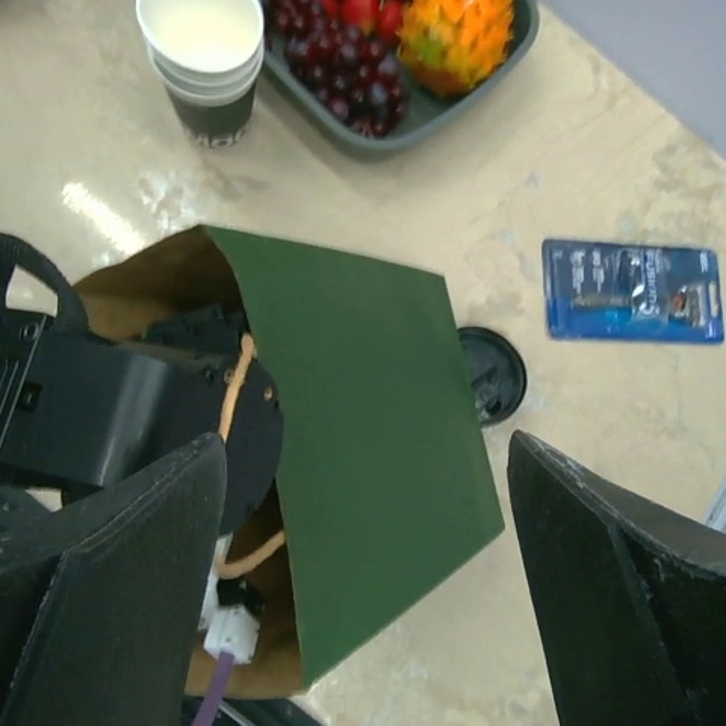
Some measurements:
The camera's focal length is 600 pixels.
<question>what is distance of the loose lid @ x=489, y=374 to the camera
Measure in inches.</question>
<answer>21.3 inches.</answer>
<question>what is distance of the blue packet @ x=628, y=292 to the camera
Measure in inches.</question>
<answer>23.5 inches.</answer>
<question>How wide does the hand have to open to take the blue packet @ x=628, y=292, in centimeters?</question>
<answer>Around 10.2 centimeters, I'd say.</answer>
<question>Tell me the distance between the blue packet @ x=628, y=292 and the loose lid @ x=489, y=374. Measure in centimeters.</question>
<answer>They're about 18.1 centimeters apart.</answer>
